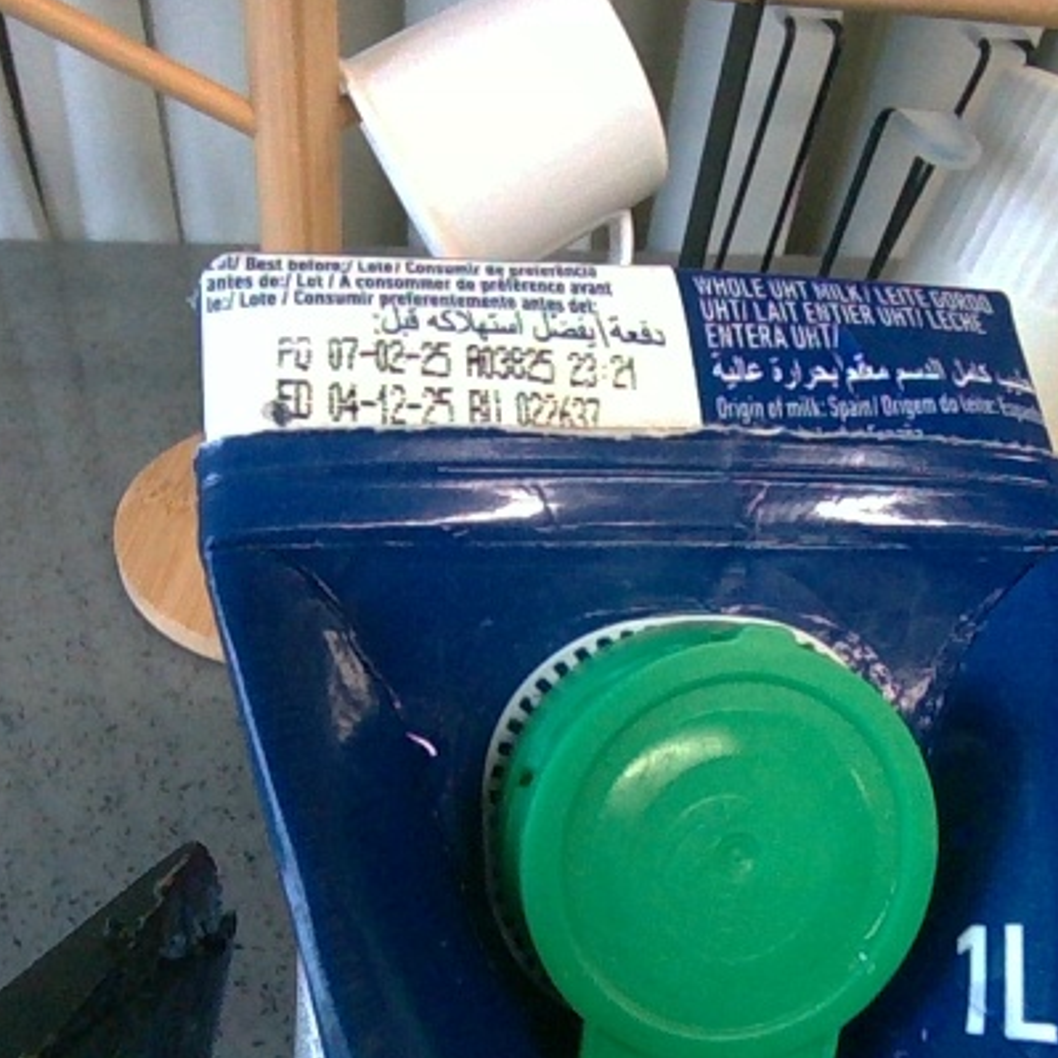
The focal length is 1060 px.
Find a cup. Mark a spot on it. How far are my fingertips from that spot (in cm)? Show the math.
Where the fingertips would meet: at (645, 860), depth ≈ 10.2 cm
Cup: at (507, 115), depth ≈ 25.9 cm
Ahead = object depth - fingertip depth = 25.9 - 10.2 = 15.7 cm
Right of the fingertips ≈ -2.0 cm
Down from the fingertips ≈ -15.0 cm
Distance = √(ahead² + right² + down²) = √(15.7² + (-2.0)² + (-15.0)²) = 21.8 cm
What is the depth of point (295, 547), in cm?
6.8
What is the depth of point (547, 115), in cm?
26.2
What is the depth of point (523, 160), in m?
0.265
